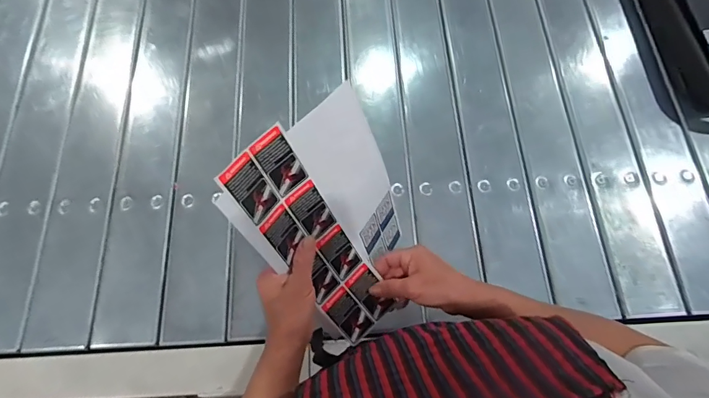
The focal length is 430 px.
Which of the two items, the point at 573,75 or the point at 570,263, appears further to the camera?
the point at 573,75

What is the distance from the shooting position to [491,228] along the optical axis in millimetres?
706

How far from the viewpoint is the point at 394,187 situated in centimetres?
72.3

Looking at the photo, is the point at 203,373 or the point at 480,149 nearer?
the point at 203,373

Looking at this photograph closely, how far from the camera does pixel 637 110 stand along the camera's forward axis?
0.79 m

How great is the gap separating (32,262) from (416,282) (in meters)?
0.61

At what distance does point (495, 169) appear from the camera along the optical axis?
0.74 metres

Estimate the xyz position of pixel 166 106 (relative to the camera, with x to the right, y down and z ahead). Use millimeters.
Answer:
(-347, -171, 789)

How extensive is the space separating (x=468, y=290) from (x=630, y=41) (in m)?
0.75

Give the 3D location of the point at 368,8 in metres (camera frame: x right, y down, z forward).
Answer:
(0.029, -0.397, 0.890)

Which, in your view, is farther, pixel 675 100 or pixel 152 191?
pixel 675 100

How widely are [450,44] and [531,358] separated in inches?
27.52

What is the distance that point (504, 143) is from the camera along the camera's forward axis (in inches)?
30.13

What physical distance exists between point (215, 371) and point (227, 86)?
0.51 meters

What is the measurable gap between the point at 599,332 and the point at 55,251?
76.6 centimetres

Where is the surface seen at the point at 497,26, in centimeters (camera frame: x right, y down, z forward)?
(29.6, -35.7, 88.2)

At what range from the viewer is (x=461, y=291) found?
0.45 metres

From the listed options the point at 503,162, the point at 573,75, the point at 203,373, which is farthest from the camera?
the point at 573,75

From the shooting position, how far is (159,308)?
660mm

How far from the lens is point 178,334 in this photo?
2.145 ft

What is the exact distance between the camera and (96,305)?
0.66m

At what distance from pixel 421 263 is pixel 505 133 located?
40.4 centimetres

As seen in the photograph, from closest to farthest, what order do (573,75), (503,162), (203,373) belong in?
(203,373) < (503,162) < (573,75)
